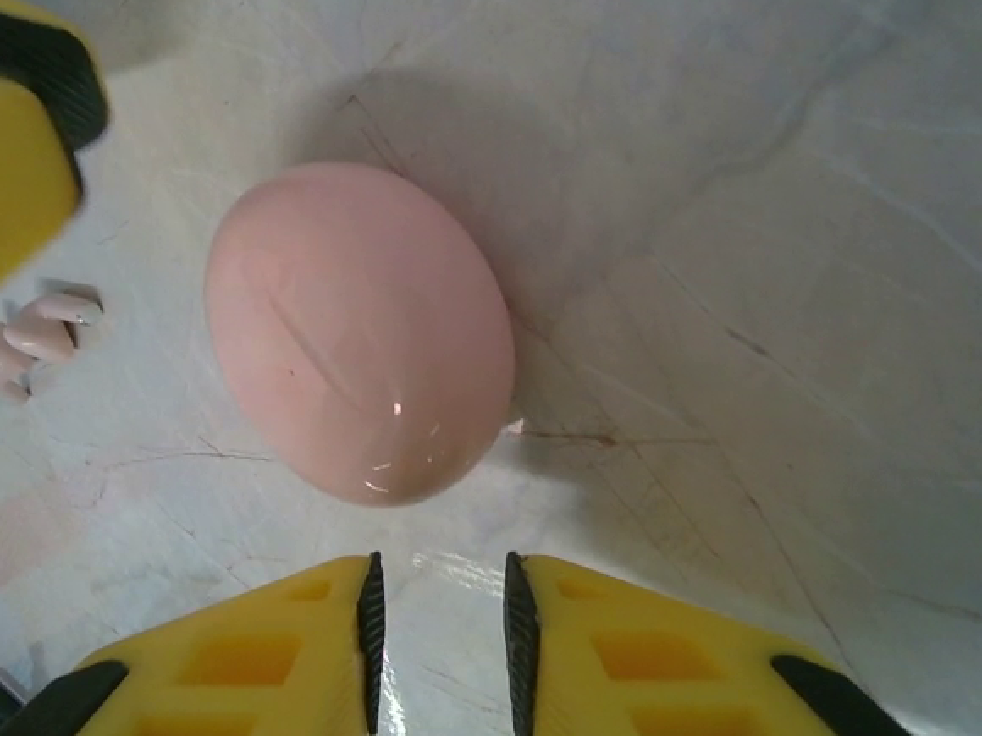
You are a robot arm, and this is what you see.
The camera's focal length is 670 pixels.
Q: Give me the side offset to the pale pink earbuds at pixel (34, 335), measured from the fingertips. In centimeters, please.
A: left by 10.2
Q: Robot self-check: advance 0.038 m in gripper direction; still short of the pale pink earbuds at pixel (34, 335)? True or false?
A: True.
